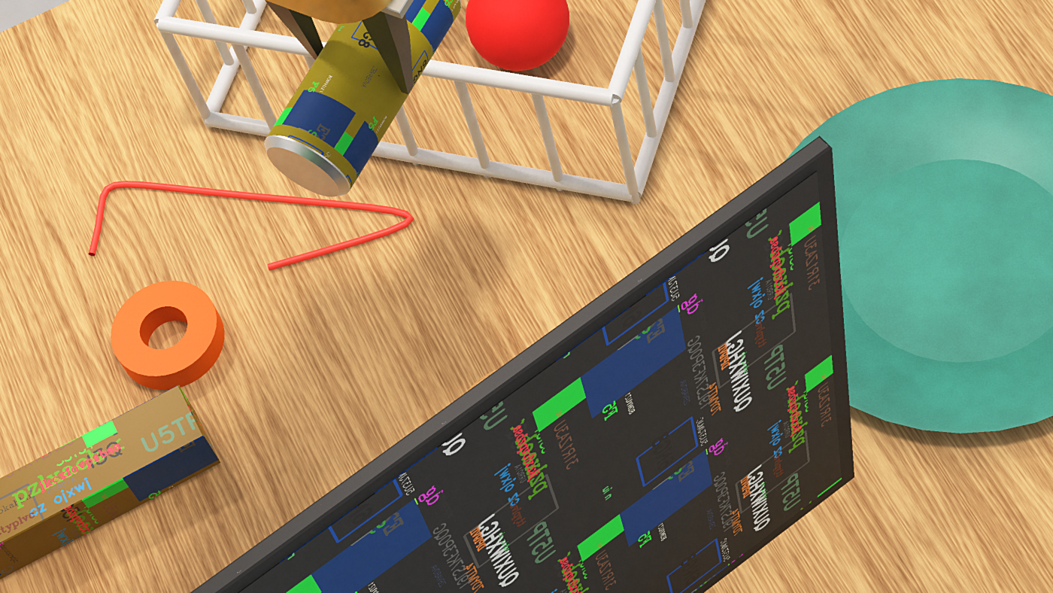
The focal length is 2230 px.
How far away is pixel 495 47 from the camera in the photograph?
1480mm

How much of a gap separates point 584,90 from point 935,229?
24.2 cm

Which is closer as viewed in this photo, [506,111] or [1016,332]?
[1016,332]

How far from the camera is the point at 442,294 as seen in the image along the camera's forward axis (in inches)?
56.76

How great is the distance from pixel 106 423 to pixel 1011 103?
0.609m

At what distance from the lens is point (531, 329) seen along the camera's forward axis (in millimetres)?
1418

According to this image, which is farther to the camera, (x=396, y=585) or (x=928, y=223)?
(x=928, y=223)

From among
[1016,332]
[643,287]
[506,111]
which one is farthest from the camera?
[506,111]

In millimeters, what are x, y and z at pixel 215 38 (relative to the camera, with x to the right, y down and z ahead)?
(-199, -165, 1428)

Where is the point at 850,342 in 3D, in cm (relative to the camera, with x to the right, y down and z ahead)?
(19.9, 2.8, 136.7)

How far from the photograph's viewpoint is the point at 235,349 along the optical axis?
1.445 m

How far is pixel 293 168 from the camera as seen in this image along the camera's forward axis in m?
1.206

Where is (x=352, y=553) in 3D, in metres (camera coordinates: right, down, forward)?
(-0.071, 0.104, 0.906)

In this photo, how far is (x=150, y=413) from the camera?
138.6cm

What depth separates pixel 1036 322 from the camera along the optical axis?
4.464ft

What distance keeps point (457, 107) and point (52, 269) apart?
29.4 centimetres

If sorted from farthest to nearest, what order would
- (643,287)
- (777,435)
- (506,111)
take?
1. (506,111)
2. (777,435)
3. (643,287)

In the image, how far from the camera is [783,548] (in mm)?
1317

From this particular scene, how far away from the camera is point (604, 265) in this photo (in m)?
1.434

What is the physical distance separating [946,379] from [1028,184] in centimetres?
15.1

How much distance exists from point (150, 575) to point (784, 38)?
548 millimetres

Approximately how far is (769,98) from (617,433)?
1.798 feet

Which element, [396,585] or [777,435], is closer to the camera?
[396,585]
